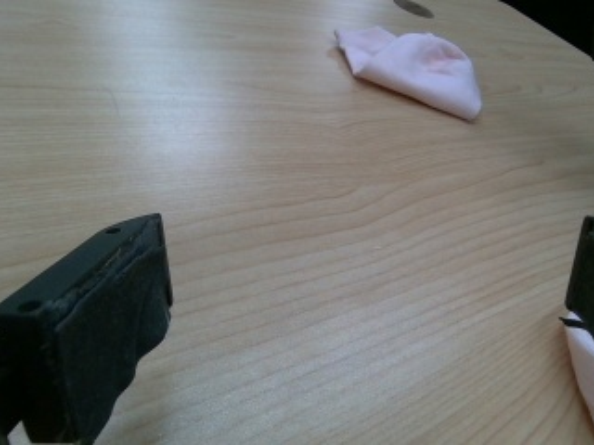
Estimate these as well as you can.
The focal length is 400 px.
Now find how far the point at (416, 63) is from the spot at pixel (104, 145). -> 212 mm
distance from camera to the point at (416, 63)? -> 280 mm
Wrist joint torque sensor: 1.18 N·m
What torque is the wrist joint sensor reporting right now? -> 1.18 N·m
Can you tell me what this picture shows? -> A wooden surface seen from a gripper's camera, with pale pink fabric on it and the dark gripper fingers at the left and right edges.
dist the spot at pixel (368, 295) to the spot at pixel (106, 288)? -> 102 mm
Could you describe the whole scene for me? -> The camera looks across a light wood-grain surface with a soft patch of light reflecting off it. A folded pale pink cloth lies toward the top right, and a bit more pale pink material shows at the lower right edge. Black gripper fingers frame the view on the left and right, and most of the surface between them is bare.
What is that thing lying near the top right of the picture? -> It looks like a folded piece of pale pink cloth.
